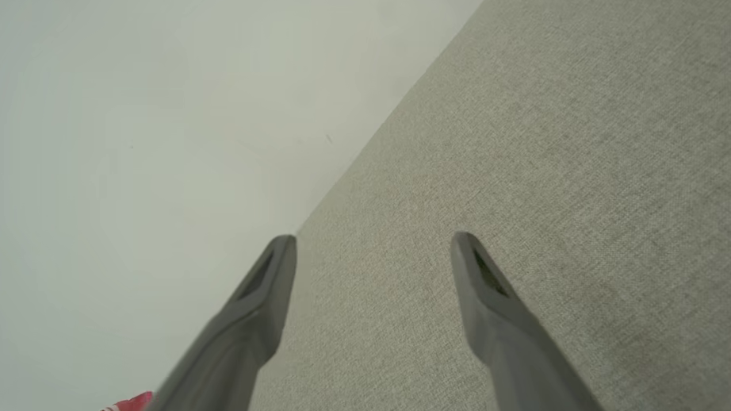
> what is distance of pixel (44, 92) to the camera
Pixel (44, 92) sits 23.5 in from the camera.
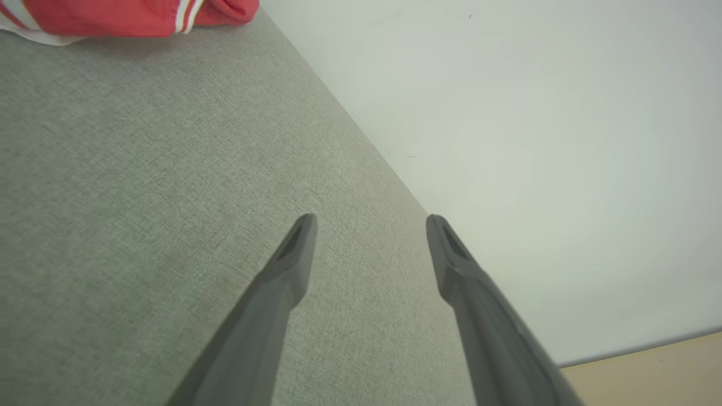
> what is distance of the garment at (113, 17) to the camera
The garment at (113, 17) sits 5.2 in from the camera.
